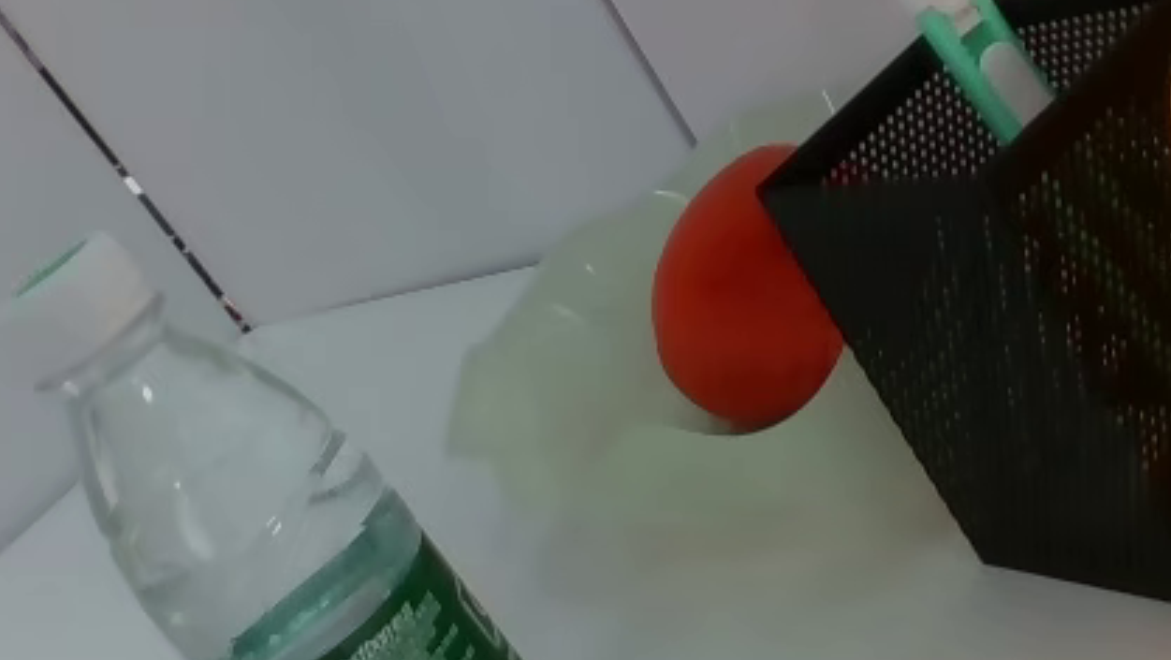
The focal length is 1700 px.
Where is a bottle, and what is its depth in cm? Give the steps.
Pixel: (341, 633)
Edge pixels: (186, 658), (391, 487)
Span in pixels = sqrt((391 - 186)^2 + (658 - 487)^2) = 267 px
Actual span: about 5.8 cm
Distance from the camera = focal length * actual span / span in pixels = 1700 * 5.8 / 267 = 36.9 cm
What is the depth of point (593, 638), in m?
0.479
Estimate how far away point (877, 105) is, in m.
0.374
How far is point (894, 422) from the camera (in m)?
0.384
